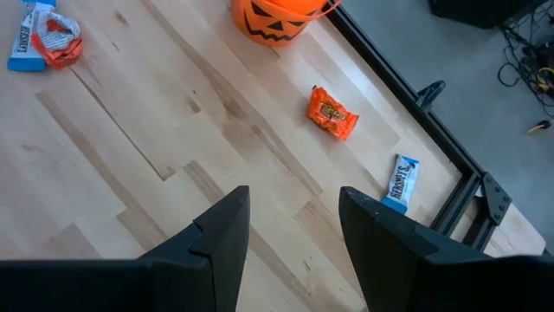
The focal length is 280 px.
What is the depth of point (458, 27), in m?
2.07
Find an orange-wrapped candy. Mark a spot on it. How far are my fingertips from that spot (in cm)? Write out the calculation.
Where the fingertips would meet: at (302, 202), depth: about 10.9 cm
Orange-wrapped candy: at (327, 113), depth: about 38.6 cm
Forward = object depth - fingertip depth = 38.6 - 10.9 = 27.7 cm
Right of the fingertips: about 6.2 cm
Down from the fingertips: about -7.5 cm
Straight-line distance = sqrt(forward^2 + right^2 + down^2) = sqrt(27.7^2 + 6.2^2 + (-7.5)^2) = 29.4 cm
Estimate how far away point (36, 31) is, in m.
0.30
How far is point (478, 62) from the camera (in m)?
2.01
